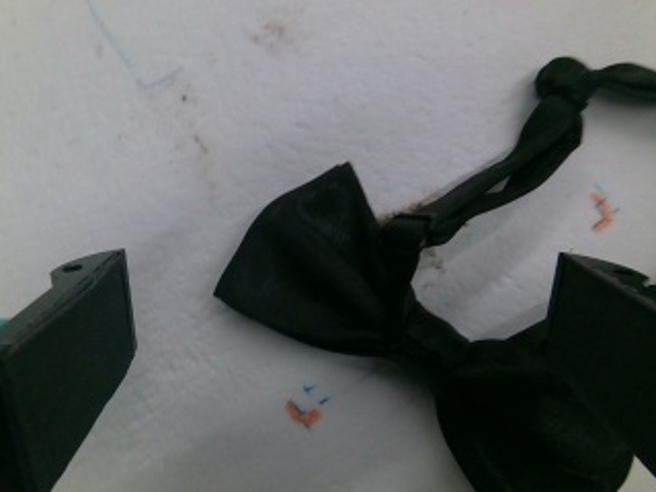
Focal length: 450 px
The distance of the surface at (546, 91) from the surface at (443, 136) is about 0.029 meters.
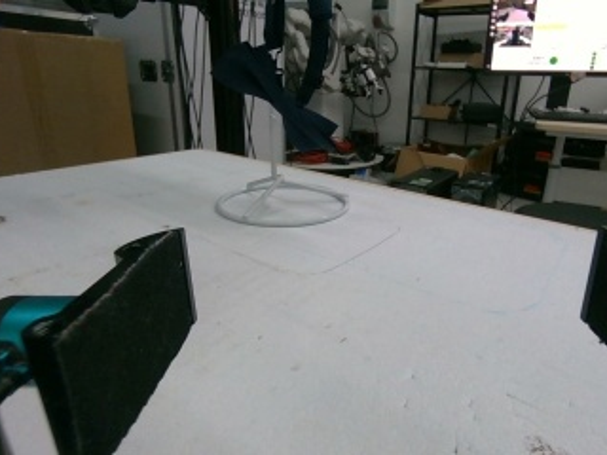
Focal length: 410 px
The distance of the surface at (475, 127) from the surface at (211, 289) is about 3.173 meters.
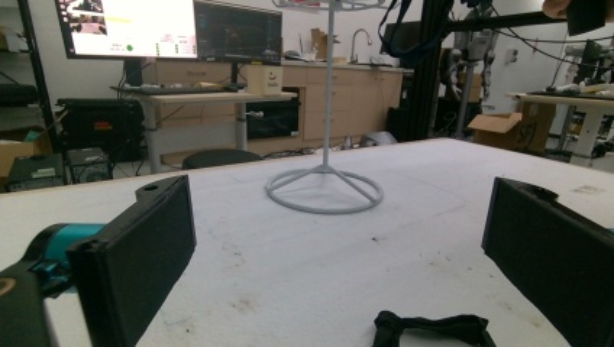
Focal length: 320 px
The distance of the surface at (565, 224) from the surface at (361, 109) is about 3.384 meters.
